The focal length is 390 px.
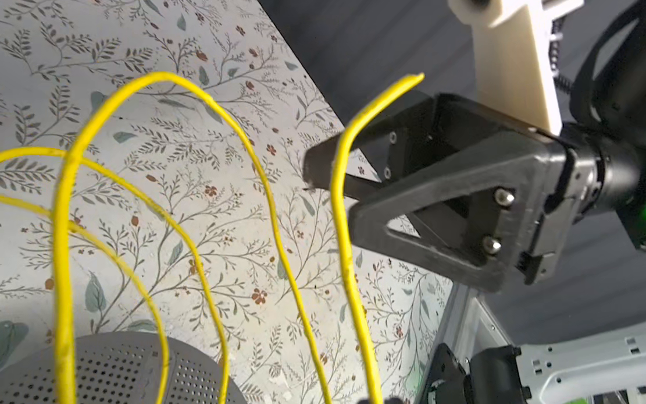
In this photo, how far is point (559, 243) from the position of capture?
16.6cm

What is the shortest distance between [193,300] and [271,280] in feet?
0.310

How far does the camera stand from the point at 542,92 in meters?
0.163

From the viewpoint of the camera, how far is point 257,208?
0.508 meters

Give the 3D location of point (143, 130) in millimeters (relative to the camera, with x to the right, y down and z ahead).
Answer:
(-189, -72, 454)

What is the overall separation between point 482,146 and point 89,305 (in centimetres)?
33.1

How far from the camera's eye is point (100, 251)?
14.53 inches

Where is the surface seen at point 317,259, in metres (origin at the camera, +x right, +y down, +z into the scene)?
(-0.004, 0.072, 0.537)

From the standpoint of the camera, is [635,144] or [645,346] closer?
[635,144]

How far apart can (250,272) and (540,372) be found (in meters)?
0.359

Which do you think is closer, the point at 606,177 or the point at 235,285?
the point at 606,177

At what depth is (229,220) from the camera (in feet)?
1.547

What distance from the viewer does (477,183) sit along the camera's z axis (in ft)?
0.481

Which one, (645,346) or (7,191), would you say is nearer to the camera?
(7,191)

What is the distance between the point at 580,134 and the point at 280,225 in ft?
1.244

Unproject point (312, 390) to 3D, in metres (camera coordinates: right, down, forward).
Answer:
(-0.009, 0.194, 0.441)

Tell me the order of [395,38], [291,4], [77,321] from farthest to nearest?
[291,4]
[395,38]
[77,321]

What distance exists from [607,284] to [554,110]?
0.688 m

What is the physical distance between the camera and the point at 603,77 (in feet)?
0.629

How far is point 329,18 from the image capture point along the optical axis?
2.455 ft

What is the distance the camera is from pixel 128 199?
40.7 cm

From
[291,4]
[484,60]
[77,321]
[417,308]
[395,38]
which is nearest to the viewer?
[484,60]

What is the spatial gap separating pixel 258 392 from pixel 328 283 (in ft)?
0.542
